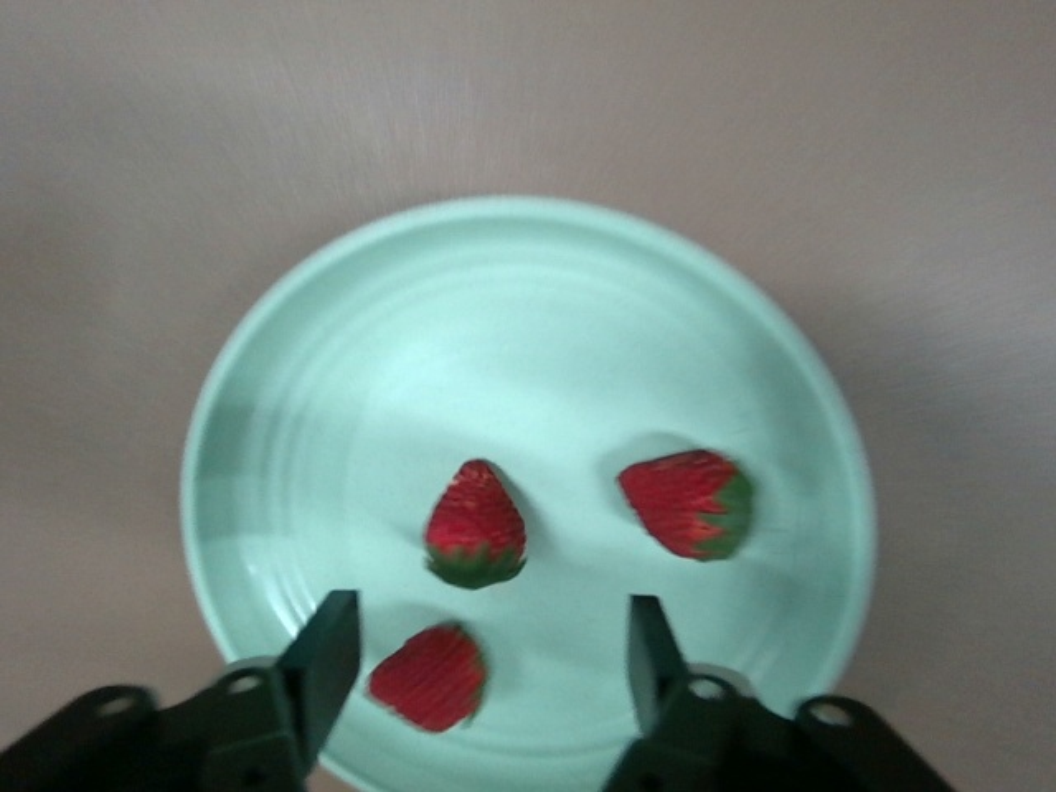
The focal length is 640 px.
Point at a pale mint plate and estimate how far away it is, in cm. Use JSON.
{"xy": [566, 342], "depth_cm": 19.0}
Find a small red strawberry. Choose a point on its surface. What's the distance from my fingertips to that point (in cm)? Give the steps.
Where the fingertips would meet: at (493, 644), depth ≈ 16.4 cm
Small red strawberry: at (690, 495), depth ≈ 18.2 cm
Forward = object depth − fingertip depth = 18.2 − 16.4 = 1.8 cm
Right of the fingertips ≈ 5.5 cm
Down from the fingertips ≈ -3.6 cm
Straight-line distance = √(forward² + right² + down²) = √(1.8² + 5.5² + (-3.6)²) = 6.8 cm
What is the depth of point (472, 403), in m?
0.20
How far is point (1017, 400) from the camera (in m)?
0.19
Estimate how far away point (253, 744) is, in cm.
8.9
